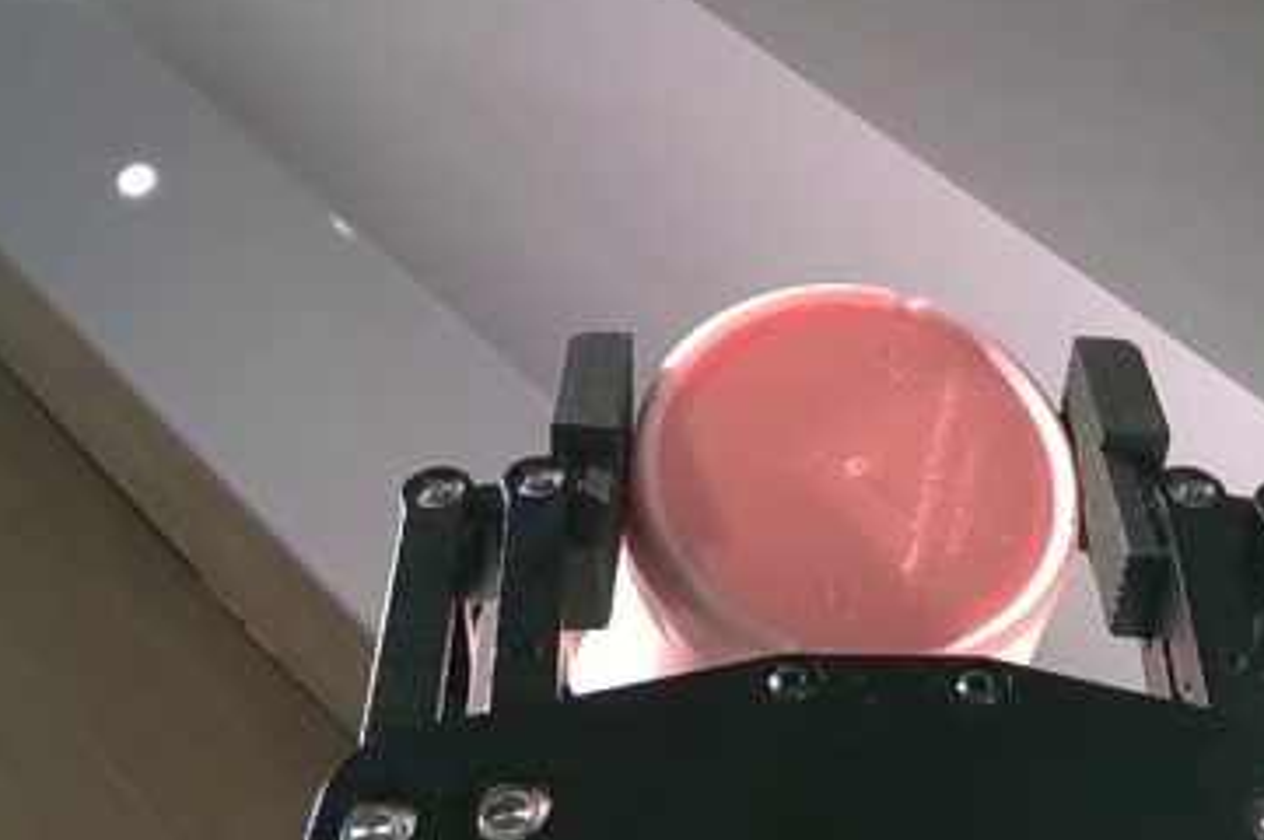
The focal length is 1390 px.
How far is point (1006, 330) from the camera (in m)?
0.715
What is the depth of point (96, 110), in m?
1.273
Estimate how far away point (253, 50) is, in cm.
116.7
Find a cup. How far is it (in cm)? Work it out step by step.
Pixel: (856, 495)
Edge pixels: (624, 492), (1068, 462)
Span in pixels = √((1068 − 624)² + (492 − 462)²) = 445 px
Physical span ≈ 5.2 cm
Depth = focal length × physical span / span in pixels = 1390 × 5.2 / 445 = 16.2 cm
